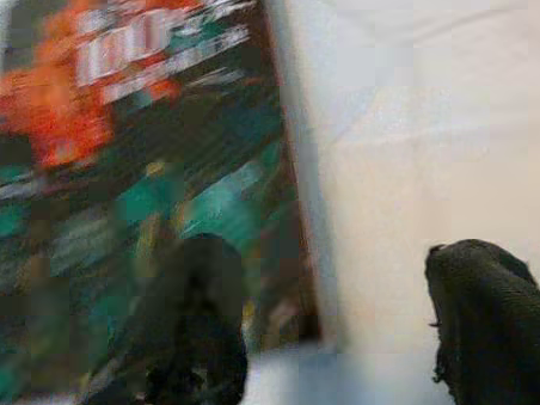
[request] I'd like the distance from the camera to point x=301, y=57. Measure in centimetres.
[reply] 19.6
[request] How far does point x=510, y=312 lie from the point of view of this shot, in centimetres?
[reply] 6.9
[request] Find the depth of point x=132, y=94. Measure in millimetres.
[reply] 207
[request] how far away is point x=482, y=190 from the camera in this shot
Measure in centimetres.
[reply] 14.6
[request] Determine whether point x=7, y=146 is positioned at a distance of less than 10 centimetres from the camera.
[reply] No
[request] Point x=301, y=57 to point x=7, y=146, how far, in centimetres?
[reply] 14.1
